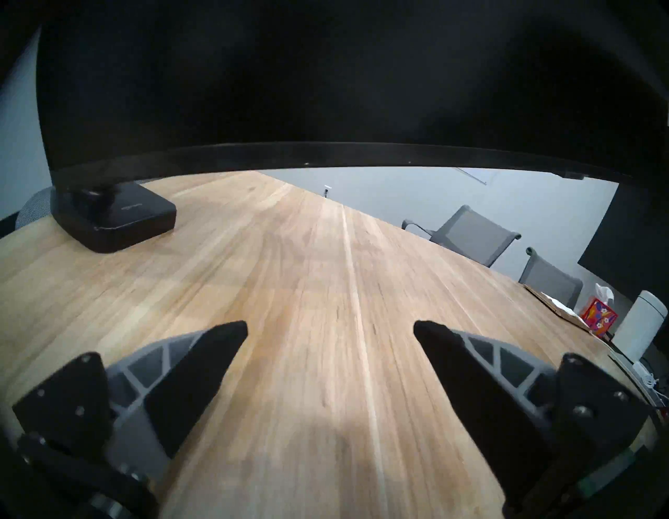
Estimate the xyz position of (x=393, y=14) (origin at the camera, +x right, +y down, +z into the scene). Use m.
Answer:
(0.032, -0.127, 0.111)

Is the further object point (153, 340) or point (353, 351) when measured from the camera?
point (353, 351)

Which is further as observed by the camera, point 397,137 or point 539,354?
point 539,354

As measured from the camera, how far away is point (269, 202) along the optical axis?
18.59 inches

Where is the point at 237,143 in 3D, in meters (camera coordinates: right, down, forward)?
(-0.049, -0.058, 0.124)

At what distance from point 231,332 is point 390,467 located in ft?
0.389

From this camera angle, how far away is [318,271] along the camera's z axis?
30.6 cm

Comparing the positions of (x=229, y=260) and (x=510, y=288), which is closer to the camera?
(x=229, y=260)

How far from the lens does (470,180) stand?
237.0cm

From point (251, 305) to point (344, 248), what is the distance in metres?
0.231

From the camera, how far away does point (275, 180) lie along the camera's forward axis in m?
0.661

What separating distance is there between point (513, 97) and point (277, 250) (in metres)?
0.270

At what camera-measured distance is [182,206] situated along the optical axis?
310 mm

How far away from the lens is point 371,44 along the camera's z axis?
11.7 centimetres

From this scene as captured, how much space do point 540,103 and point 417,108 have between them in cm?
11.4

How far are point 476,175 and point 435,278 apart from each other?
2.386 metres

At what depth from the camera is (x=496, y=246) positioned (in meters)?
1.296

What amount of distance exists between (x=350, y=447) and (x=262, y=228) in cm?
28.5

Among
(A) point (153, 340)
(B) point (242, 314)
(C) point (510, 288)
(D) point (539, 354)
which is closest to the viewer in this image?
(A) point (153, 340)

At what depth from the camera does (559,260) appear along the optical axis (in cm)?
243.4

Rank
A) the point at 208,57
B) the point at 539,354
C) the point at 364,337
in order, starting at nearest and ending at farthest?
the point at 208,57 < the point at 364,337 < the point at 539,354

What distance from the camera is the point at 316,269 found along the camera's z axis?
12.16 inches

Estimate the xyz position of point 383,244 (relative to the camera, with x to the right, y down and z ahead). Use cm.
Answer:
(10.8, -2.8, 53.7)
